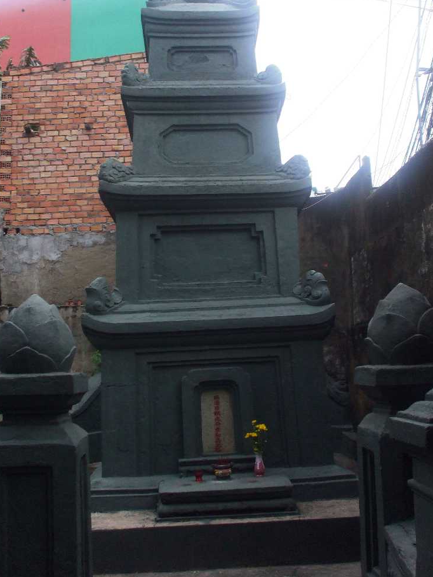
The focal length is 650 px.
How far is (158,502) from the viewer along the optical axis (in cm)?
545

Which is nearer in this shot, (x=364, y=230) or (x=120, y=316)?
(x=120, y=316)

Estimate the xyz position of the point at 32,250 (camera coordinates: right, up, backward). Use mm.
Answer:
(-3141, 647, -11078)

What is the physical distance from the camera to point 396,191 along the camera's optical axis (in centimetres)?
769

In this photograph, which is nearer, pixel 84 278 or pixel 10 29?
pixel 84 278

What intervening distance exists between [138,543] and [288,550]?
1106mm

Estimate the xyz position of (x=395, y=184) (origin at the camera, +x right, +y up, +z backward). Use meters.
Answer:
(2.15, 1.25, -7.76)

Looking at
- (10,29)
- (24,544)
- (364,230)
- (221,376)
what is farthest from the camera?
(10,29)

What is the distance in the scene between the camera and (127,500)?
564cm

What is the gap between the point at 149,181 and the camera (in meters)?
6.71

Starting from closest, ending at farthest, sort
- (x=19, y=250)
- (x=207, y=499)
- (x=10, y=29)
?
(x=207, y=499)
(x=19, y=250)
(x=10, y=29)

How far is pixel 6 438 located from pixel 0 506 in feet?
1.11

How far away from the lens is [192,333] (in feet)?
20.1

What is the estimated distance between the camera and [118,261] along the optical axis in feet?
21.5

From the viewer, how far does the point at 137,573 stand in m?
4.76

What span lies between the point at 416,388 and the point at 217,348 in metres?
2.98

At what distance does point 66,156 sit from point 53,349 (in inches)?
332

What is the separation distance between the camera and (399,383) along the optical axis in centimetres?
344

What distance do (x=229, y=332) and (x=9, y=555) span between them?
125 inches

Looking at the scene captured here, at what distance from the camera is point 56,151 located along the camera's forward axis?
1139cm

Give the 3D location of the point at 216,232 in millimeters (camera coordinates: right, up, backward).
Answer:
(0, 583, -6807)

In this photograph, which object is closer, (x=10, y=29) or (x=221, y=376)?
(x=221, y=376)

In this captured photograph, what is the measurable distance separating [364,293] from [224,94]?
348 cm
